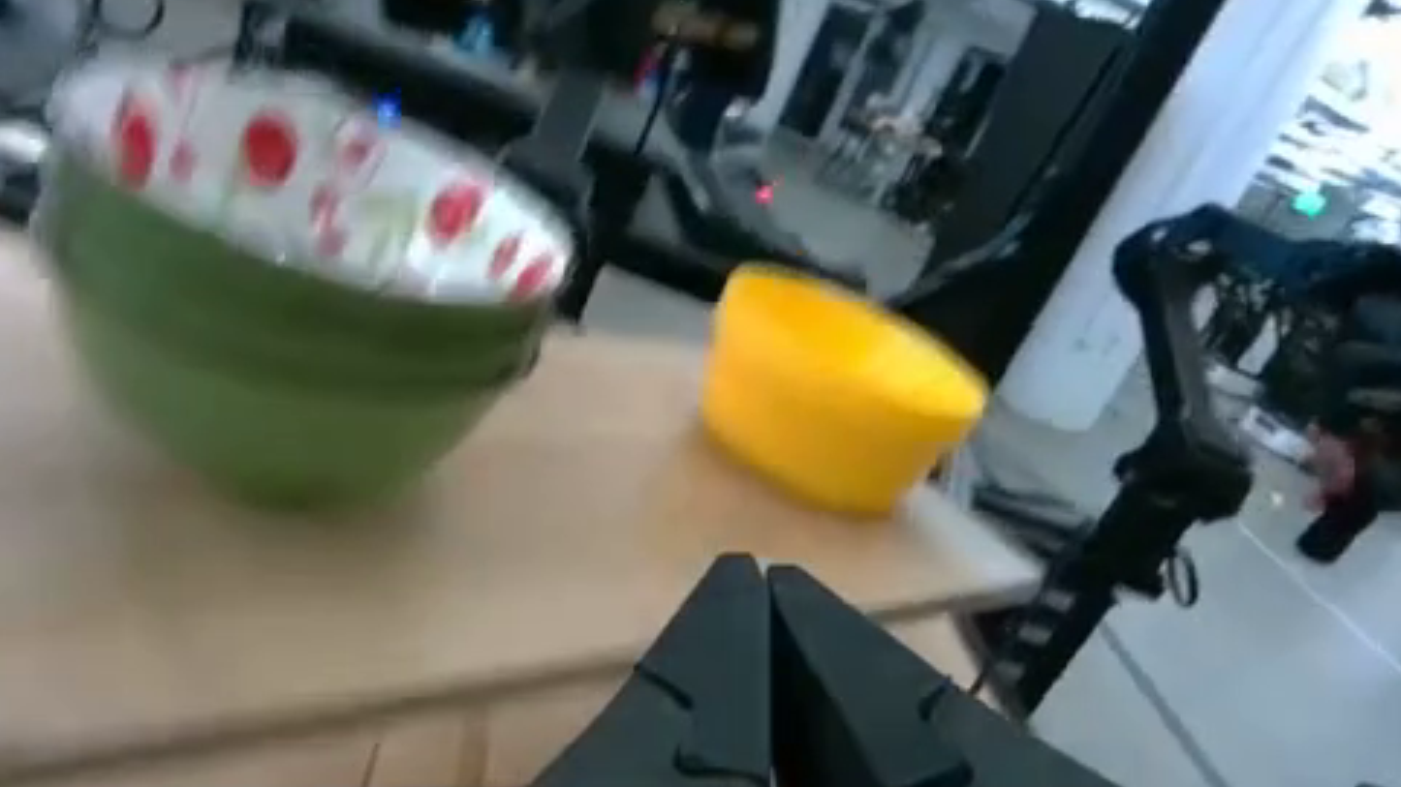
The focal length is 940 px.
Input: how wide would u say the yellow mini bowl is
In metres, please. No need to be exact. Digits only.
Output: 0.10
